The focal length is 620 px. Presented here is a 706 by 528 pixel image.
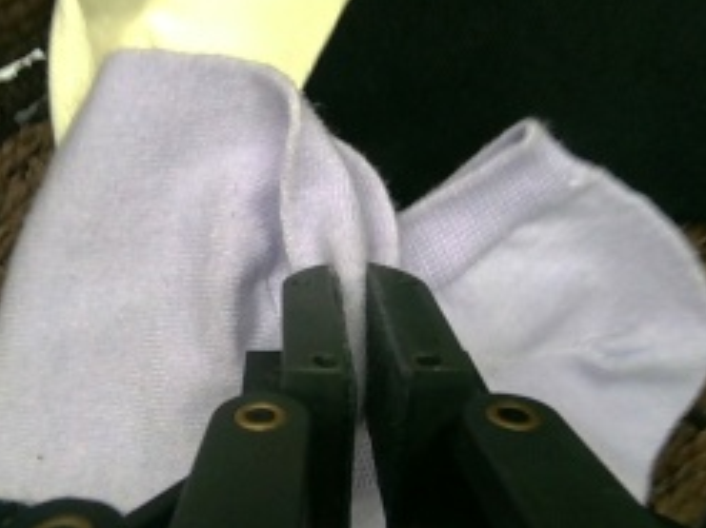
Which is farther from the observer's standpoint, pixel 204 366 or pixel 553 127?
pixel 553 127

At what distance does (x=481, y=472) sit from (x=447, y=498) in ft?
0.051

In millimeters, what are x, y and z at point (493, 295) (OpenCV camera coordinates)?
(24, 6, 112)

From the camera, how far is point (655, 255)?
11.7 cm

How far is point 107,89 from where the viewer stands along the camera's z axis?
0.094m

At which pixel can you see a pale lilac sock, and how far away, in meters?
(164, 269), 0.095 meters

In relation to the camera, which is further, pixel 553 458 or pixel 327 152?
pixel 327 152

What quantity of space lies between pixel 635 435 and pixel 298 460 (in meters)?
0.081

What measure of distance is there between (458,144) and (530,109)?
0.015m

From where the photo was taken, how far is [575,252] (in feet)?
0.373

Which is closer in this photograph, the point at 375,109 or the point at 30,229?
the point at 30,229

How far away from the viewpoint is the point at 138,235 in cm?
9.5

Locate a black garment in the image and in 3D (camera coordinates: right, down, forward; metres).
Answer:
(607, 69), at (0.049, -0.038, 0.128)

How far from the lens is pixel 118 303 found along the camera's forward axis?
0.093m

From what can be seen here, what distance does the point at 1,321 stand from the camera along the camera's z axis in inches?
3.64

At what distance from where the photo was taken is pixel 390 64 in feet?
0.416

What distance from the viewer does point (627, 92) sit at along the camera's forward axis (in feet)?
0.427

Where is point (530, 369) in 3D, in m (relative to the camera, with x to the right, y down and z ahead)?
(0.032, 0.019, 0.116)
